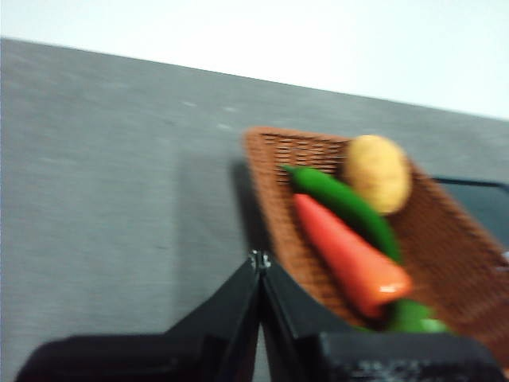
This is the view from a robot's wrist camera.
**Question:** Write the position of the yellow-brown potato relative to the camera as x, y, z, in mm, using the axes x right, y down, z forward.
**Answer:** (115, -22, 356)

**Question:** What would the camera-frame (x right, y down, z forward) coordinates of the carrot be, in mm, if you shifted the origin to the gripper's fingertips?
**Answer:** (78, 35, 116)

